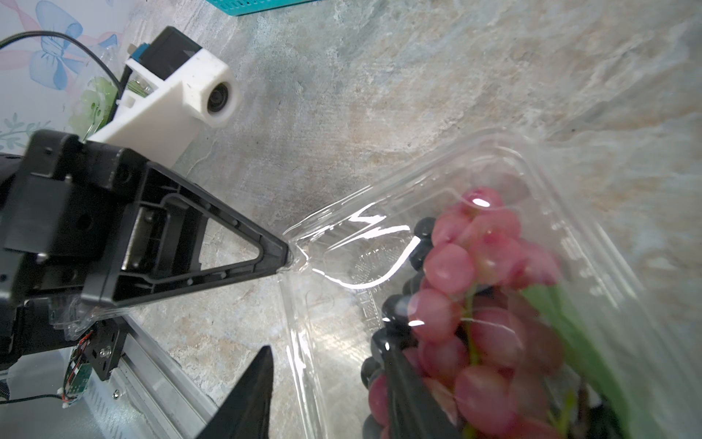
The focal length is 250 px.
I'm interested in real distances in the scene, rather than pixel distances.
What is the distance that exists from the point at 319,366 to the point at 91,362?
1.207 ft

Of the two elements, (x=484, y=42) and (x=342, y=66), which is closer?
(x=484, y=42)

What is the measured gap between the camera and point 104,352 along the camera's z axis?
33.1 cm

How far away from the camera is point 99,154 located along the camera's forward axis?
0.400ft

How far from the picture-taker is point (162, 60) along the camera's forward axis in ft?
0.46

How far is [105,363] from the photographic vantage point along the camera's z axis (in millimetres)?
329

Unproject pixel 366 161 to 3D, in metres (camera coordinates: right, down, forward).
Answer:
(0.025, -0.047, 0.215)

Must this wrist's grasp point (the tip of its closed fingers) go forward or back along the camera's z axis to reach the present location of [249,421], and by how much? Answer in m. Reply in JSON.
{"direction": "back", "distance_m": 0.029}

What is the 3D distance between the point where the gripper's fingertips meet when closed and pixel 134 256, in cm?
11.4

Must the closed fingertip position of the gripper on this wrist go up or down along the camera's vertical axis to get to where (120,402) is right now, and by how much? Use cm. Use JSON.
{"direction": "down", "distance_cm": 17.6}

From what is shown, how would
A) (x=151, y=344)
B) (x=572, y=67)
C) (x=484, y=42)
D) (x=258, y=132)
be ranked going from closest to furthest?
(x=572, y=67), (x=484, y=42), (x=258, y=132), (x=151, y=344)

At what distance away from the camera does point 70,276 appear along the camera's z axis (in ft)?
0.40

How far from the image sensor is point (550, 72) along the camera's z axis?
0.532 ft

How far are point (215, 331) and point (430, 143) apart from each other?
0.28 m

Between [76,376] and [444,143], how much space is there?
0.55 metres

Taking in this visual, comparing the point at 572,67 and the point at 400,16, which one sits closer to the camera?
the point at 572,67

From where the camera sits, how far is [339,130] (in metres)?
0.23

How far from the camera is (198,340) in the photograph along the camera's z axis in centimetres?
27.8

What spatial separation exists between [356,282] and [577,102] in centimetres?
18.3

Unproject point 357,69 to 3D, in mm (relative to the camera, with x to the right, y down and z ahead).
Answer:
(19, -133, 234)

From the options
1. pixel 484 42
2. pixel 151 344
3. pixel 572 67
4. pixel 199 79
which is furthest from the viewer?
pixel 151 344

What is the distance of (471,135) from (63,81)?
79.8 cm

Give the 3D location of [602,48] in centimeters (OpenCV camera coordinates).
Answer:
(16.4, -9.8, 15.2)

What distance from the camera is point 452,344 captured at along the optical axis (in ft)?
0.36

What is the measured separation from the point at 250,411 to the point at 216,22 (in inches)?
18.42

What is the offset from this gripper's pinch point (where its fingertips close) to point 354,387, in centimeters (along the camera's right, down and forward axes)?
(1.3, 7.1, 9.6)

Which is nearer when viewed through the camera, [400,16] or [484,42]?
[484,42]
